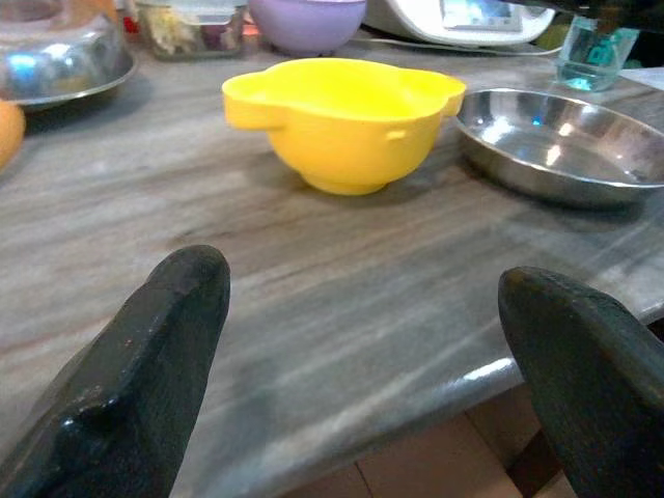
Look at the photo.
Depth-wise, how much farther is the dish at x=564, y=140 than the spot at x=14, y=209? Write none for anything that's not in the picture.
Just about 105 millimeters.

